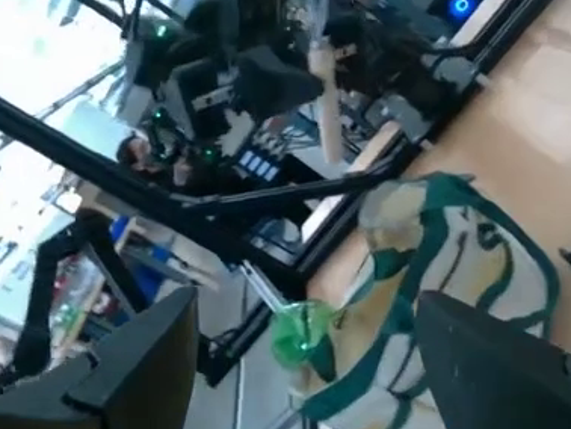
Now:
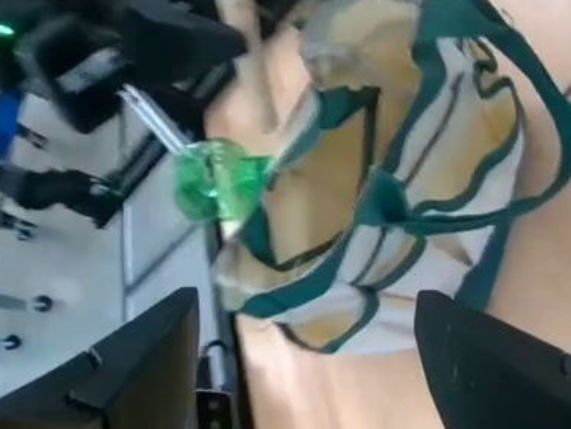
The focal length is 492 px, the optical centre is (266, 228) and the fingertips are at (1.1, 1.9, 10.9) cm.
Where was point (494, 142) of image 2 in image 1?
[492, 280]
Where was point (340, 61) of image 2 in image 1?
[392, 231]
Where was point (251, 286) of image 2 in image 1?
[312, 390]
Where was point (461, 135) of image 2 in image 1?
[468, 275]
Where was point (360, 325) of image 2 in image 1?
[397, 427]
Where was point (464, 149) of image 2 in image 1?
[470, 286]
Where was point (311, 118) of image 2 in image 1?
[369, 273]
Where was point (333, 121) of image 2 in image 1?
[383, 274]
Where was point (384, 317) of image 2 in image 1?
out of view
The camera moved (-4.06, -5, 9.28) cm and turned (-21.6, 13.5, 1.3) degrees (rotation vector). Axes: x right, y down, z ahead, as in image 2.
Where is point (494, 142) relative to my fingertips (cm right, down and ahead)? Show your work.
Same point in image 1: (492, 280)
Lens distortion: small
With the camera's turn undone = (492, 280) rotated by (21.6, -13.5, -1.3) degrees = (366, 90)
Disparity in x = 366 - 494 = -128 px
Pixels from centre = 366 - 266 = 100 px
Depth = (focal length · move right - pixels from centre · move ahead) / disparity = (492 · (-4.06) - 100 · 9.28) / (-128) = (-1997.52 - 928) / (-128) = -2925.52 / (-128) = 22.9 cm
Right of the camera = (x - centre x) · depth / focal length = (494 - 266) · 22.9 / 492 = 10.6 cm
Down from the camera = (y - centre y) · depth / focal length = (142 - 228) · 22.9 / 492 = -4.0 cm
Offset = (right, down, depth) - fingertips = (10.6, -4.0, 22.9) - (1.1, 1.9, 10.9) = (9.5, -5.9, 12.0) cm
Between the fingers? no
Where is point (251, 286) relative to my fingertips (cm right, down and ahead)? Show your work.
Same point in image 1: (312, 390)
Lens distortion: small
With the camera's turn undone = (312, 390) rotated by (21.6, -13.5, -1.3) degrees = (196, 199)
Disparity in y = 199 - 286 = -87 px
Pixels from centre = 199 - 228 = -29 px
Depth = (focal length · move down - pixels from centre · move ahead) / disparity = (492 · (-5) - (-29) · 9.28) / (-87) = (-2460 - (-269.12)) / (-87) = -2190.88 / (-87) = 25.2 cm
Right of the camera = (x - centre x) · depth / focal length = (251 - 266) · 25.2 / 492 = -0.8 cm
Down from the camera = (y - centre y) · depth / focal length = (286 - 228) · 25.2 / 492 = 3.0 cm
Offset = (right, down, depth) - fingertips = (-0.8, 3.0, 25.2) - (1.1, 1.9, 10.9) = (-1.9, 1.1, 14.3) cm
Between the fingers? no
